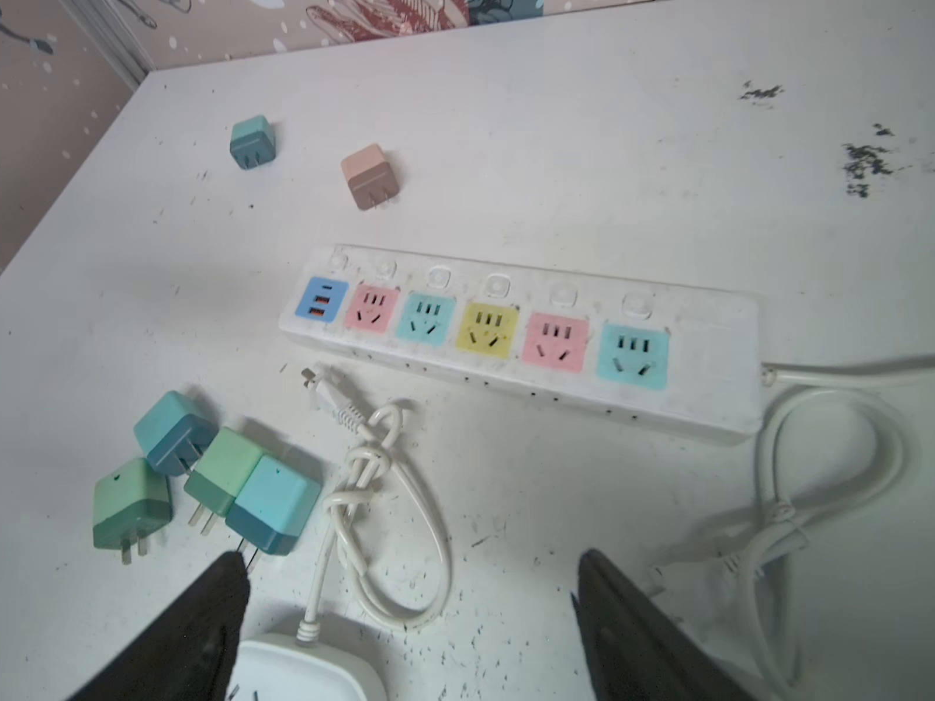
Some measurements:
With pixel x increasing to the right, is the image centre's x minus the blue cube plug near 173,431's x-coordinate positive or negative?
positive
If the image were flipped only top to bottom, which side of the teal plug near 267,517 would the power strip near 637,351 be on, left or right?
right
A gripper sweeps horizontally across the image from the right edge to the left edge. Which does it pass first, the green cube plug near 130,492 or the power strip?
the power strip
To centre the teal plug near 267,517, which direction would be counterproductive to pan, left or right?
right
